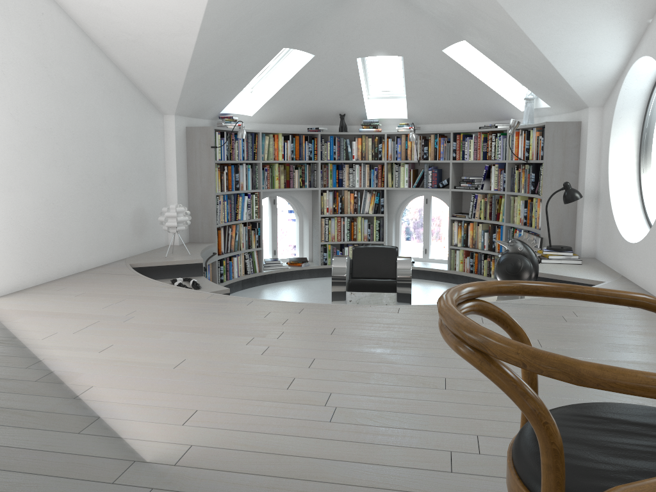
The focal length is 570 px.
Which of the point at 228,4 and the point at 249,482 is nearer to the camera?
the point at 249,482

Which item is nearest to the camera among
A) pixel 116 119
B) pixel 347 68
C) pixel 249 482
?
pixel 249 482

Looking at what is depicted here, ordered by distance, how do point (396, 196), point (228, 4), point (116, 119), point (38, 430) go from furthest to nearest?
point (396, 196), point (116, 119), point (228, 4), point (38, 430)

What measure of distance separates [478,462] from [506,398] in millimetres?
555

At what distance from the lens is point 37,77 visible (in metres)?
4.39

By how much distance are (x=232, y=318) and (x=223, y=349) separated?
0.59 metres

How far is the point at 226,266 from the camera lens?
7067 mm

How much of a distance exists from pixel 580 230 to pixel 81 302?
4657mm

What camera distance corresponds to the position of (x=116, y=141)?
18.0 ft

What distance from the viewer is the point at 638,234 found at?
4.83m

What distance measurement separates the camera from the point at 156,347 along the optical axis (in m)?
2.95

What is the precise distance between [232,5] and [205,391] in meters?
3.48

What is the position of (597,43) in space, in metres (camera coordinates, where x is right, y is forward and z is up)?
(2.16, 4.55, 1.49)

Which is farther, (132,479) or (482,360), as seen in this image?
(132,479)

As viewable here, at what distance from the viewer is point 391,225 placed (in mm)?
8401

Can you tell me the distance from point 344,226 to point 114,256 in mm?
3534

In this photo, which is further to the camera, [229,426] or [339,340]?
[339,340]

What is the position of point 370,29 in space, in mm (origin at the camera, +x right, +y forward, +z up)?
(496, 6611, 2319)

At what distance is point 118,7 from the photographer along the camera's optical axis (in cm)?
459

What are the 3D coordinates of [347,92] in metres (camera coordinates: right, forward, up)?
(0.26, 7.61, 1.83)

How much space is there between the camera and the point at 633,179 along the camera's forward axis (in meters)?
5.21

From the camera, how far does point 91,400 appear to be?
230cm

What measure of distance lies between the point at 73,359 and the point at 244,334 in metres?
0.87
